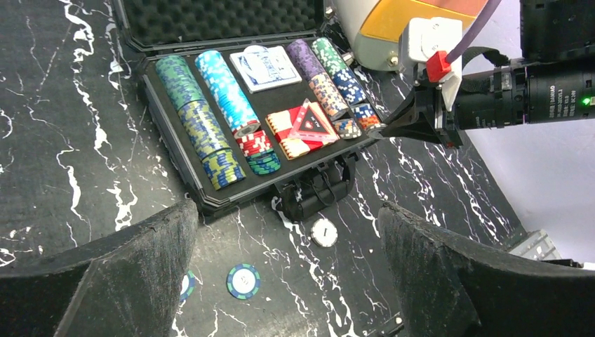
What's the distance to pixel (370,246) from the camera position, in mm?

Roughly 456 millimetres.

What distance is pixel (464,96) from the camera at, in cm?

Roughly 29.6 centimetres.

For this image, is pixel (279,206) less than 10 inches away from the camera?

No.

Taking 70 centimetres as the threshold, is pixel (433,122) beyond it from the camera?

No.

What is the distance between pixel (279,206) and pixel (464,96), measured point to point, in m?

Roughly 0.254 metres.

